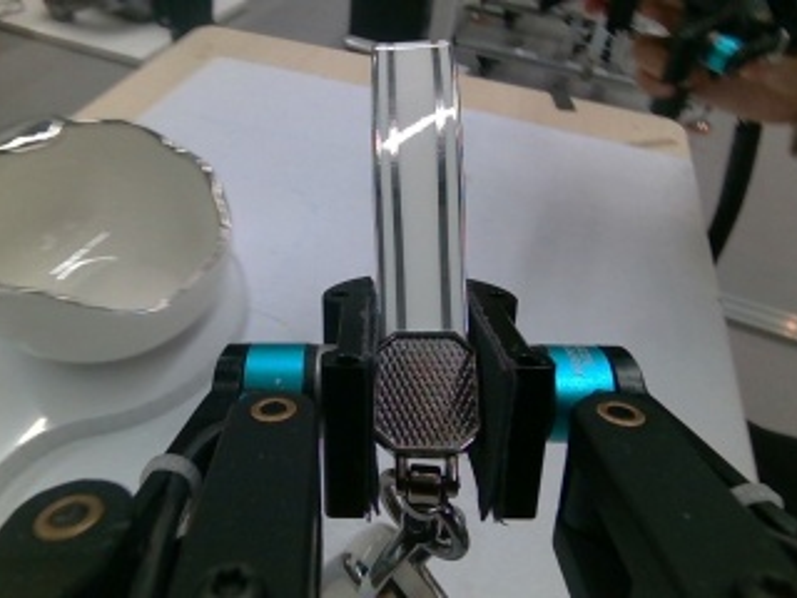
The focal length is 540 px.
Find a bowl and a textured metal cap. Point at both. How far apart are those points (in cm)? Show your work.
Bowl: pixel (83, 218), depth: about 31.1 cm
Textured metal cap: pixel (424, 360), depth: about 8.8 cm
Gap across the image: about 18.0 cm
Depth gap = 31.1 - 8.8 = 22.3 cm
Straight-line distance = sqrt(gap across the image^2 + depth gap^2) = sqrt(18.0^2 + 22.3^2) = 28.7 cm
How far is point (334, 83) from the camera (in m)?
0.57
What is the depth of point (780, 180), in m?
1.44
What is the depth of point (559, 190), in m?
0.47
